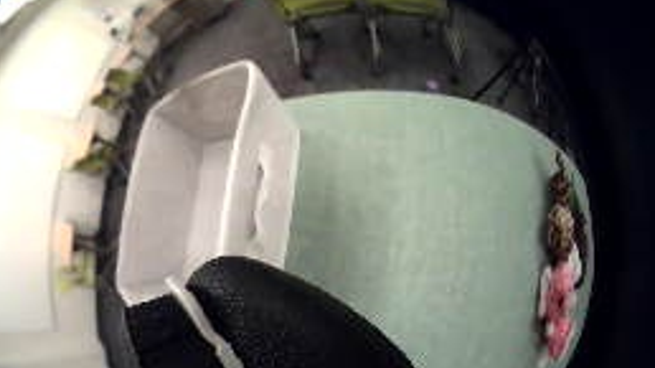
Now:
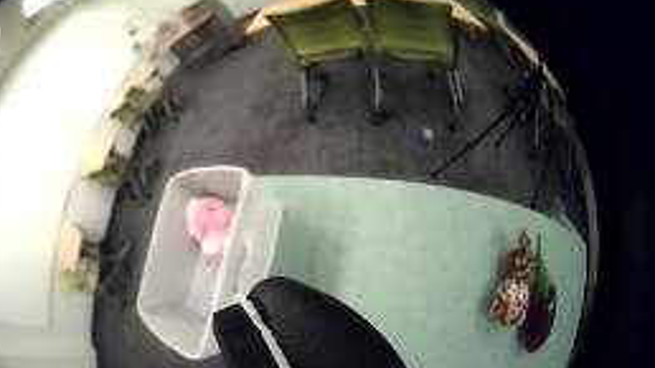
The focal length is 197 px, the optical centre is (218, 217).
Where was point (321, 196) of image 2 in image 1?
[345, 117]
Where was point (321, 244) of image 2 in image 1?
[357, 174]
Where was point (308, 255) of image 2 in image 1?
[342, 189]
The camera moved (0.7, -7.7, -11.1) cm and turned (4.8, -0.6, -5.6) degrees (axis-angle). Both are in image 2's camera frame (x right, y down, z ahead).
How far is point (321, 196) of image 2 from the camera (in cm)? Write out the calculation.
Match in image 1: (345, 117)
Lens distortion: too large to triangulate
Estimated depth ~ 38.3 cm
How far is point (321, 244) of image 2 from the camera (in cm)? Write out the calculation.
Match in image 1: (357, 174)
Lens distortion: too large to triangulate
Estimated depth ~ 35.7 cm
